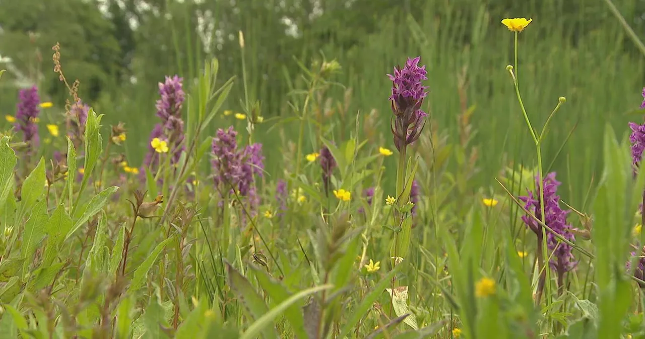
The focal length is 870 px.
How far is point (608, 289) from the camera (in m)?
0.439
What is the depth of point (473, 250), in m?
0.445
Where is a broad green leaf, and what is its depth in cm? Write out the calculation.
Location: (34, 232)
Opposite edges: (22, 276), (44, 199)
Size in the image = sqrt((44 - 22)^2 + (276 - 199)^2) = 80 px
Actual size ≈ 5.9 cm
Depth = focal length * actual size / size in the image = 870 * 5.9 / 80 = 64.2 cm
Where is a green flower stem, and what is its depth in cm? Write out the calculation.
Location: (540, 173)
Opposite edges: (516, 32), (550, 302)
Size in the image = sqrt((550 - 516)^2 + (302 - 32)^2) = 272 px
Actual size ≈ 19.5 cm
Depth = focal length * actual size / size in the image = 870 * 19.5 / 272 = 62.4 cm
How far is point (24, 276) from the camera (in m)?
0.650
